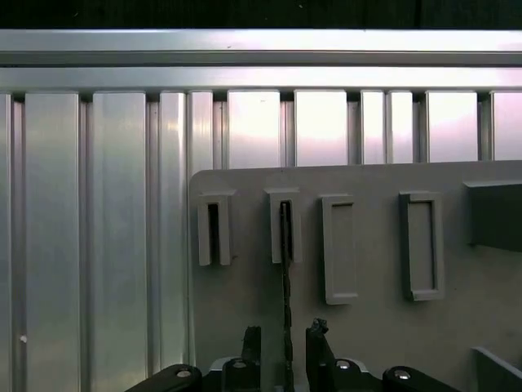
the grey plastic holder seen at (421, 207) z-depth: 17.5 centimetres
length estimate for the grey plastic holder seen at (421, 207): 5.9 centimetres
